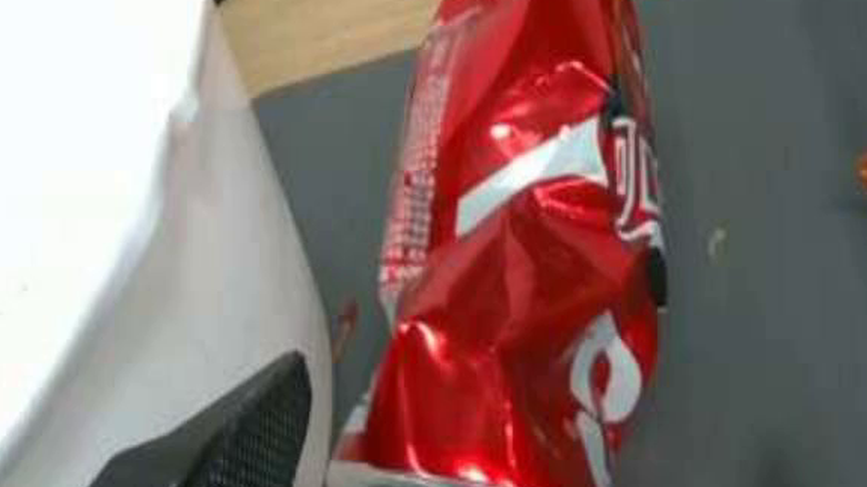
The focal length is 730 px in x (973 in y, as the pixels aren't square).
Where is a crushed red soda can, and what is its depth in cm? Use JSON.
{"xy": [520, 266], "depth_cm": 15.2}
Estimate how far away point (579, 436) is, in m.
0.145
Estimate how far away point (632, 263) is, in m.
0.160
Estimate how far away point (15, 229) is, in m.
0.227
